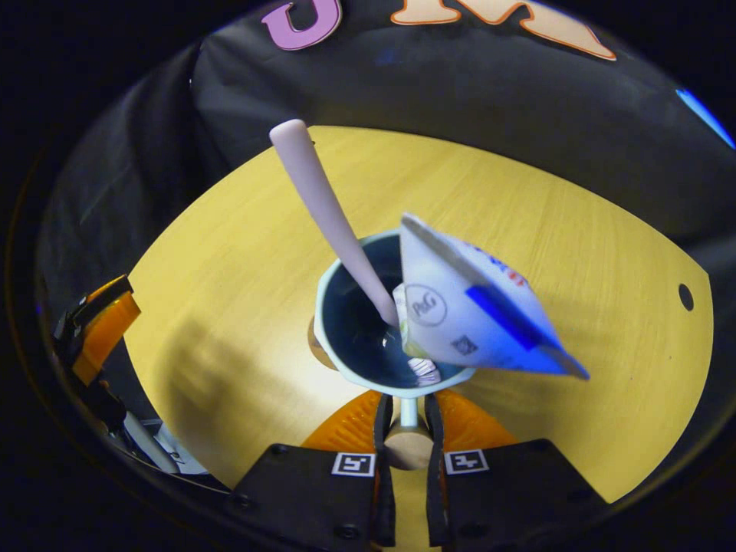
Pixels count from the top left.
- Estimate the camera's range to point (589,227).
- 21.7cm.
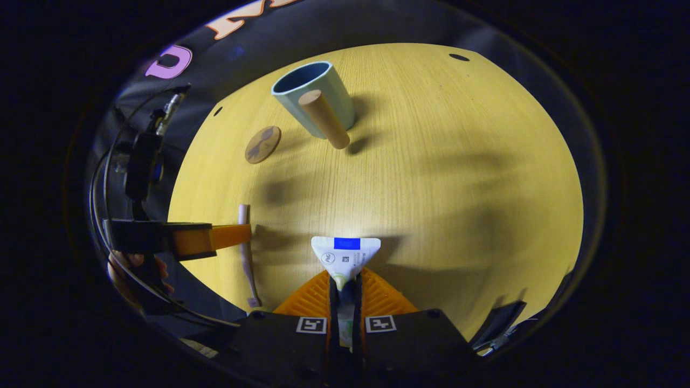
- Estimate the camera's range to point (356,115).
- 22.2cm.
